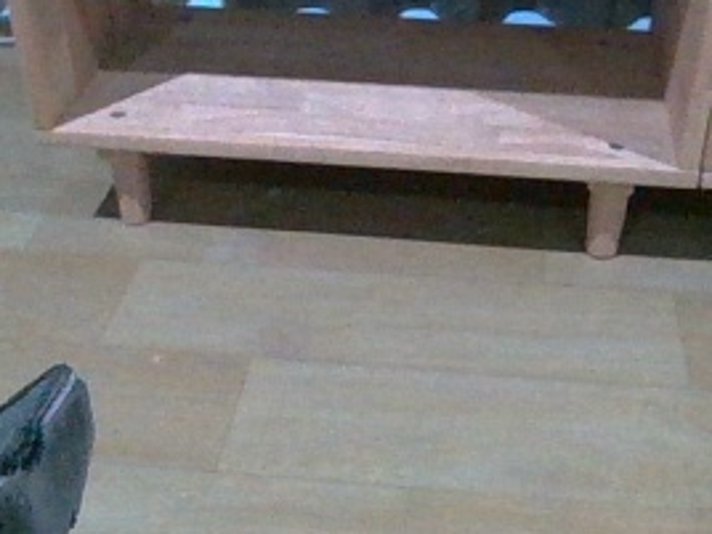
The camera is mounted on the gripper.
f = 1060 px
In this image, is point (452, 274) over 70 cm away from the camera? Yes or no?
yes
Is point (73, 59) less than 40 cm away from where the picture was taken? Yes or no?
no
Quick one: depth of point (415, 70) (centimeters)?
110.4 cm
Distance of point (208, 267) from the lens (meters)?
0.982 m
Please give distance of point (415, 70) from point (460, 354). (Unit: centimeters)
35.4 cm
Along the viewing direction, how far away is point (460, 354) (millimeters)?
888 mm
